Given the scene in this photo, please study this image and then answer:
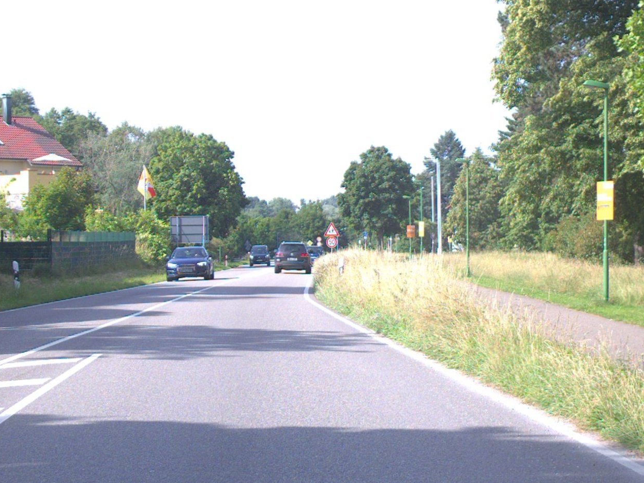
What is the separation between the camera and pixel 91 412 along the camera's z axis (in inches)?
599

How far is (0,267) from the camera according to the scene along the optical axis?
191ft

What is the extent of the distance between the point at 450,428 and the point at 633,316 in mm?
20214

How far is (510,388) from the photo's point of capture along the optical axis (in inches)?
727

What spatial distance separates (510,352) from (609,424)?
4.97 m

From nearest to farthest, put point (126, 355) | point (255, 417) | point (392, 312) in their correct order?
point (255, 417), point (126, 355), point (392, 312)

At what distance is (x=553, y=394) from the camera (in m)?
16.6

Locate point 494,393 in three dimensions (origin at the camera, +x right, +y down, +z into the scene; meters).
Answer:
(1.75, 1.53, 17.94)

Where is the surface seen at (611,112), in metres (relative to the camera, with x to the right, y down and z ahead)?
(8.82, -3.89, 54.25)

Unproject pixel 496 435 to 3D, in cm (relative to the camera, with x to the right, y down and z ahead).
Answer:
(138, 152, 1401)

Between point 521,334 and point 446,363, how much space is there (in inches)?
92.0

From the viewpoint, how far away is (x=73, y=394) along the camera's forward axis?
16.9 meters

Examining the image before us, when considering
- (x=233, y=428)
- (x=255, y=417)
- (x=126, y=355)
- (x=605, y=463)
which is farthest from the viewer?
(x=126, y=355)

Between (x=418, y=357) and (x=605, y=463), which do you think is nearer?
(x=605, y=463)

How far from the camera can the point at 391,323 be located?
95.6 ft

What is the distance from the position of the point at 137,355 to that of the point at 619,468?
36.4 feet

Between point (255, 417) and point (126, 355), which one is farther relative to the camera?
point (126, 355)

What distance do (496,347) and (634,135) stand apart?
3501 cm

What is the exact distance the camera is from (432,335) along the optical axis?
24.9m

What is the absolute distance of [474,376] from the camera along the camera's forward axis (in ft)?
65.4

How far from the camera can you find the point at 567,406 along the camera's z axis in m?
15.8

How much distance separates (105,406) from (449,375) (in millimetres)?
5670
